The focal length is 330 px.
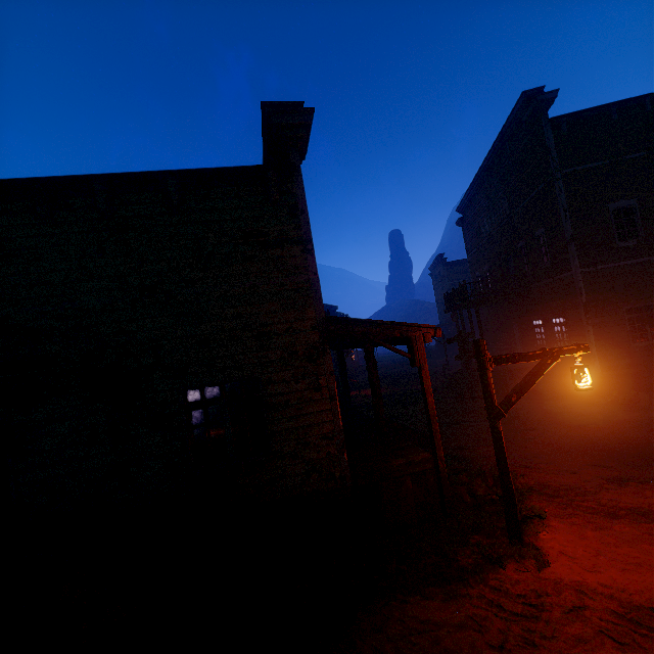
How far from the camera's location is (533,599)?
14.0ft

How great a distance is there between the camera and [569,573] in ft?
15.0

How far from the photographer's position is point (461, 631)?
4.00 m

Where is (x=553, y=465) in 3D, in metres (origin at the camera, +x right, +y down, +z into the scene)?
(5.45, 3.33, 7.87)

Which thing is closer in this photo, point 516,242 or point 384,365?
point 516,242

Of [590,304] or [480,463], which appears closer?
[480,463]

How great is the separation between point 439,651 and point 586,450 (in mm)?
7099

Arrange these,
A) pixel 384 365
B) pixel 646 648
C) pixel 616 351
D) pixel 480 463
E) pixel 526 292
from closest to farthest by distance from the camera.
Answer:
1. pixel 646 648
2. pixel 480 463
3. pixel 616 351
4. pixel 526 292
5. pixel 384 365

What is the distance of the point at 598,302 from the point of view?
12.6m

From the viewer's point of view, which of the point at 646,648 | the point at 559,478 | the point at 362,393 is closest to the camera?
the point at 646,648

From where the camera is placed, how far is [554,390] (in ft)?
47.5

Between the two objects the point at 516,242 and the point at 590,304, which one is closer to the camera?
the point at 590,304

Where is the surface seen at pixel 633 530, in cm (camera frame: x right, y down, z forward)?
(491, 327, 524)

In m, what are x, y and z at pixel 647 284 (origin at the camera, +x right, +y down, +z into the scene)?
(12.11, -1.60, 12.36)

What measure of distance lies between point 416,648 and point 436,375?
23.3 metres

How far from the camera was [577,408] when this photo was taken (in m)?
11.9

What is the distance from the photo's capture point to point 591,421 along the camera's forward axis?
33.9 ft

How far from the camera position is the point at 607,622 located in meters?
3.81

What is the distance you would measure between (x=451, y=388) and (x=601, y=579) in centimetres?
1489

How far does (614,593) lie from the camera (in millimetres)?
4156

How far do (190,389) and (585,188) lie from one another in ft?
51.8

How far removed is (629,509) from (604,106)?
14.5 m

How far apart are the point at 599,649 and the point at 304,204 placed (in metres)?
7.34
